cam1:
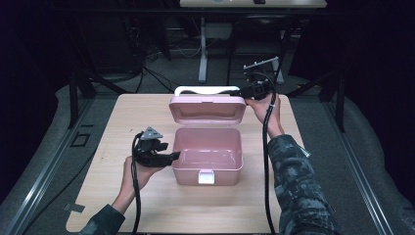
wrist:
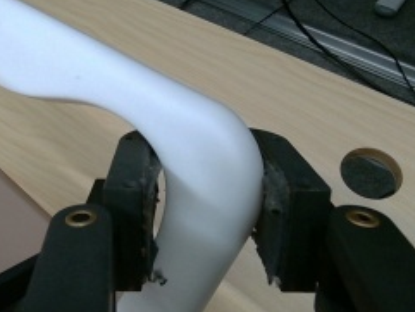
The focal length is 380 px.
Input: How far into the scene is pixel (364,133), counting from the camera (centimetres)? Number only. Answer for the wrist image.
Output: 36.3
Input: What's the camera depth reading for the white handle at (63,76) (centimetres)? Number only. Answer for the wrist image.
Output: 8.8
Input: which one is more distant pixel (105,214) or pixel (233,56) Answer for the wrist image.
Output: pixel (233,56)
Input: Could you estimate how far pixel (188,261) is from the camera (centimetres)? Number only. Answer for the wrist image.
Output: 8.9
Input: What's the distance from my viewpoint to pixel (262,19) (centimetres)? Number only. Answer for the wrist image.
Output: 131.4
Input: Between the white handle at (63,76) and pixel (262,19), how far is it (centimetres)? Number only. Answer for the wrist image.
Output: 132.8
